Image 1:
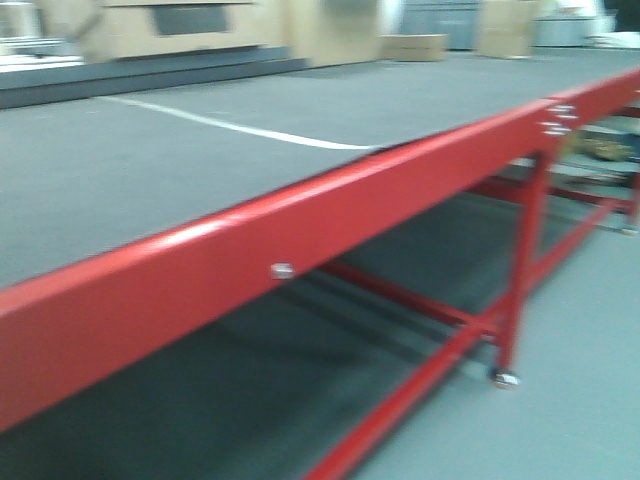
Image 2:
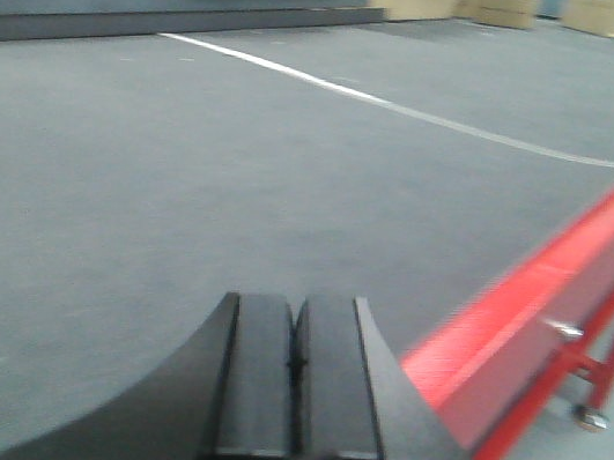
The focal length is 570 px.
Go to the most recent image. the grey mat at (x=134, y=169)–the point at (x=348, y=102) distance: 15 inches
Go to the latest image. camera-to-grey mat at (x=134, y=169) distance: 21 inches
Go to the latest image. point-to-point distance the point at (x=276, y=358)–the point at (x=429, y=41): 56 inches
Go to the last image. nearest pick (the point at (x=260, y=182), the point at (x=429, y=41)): the point at (x=260, y=182)
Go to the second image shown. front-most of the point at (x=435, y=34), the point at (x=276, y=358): the point at (x=276, y=358)
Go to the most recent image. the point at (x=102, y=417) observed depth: 3 inches
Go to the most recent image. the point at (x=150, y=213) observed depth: 18 inches
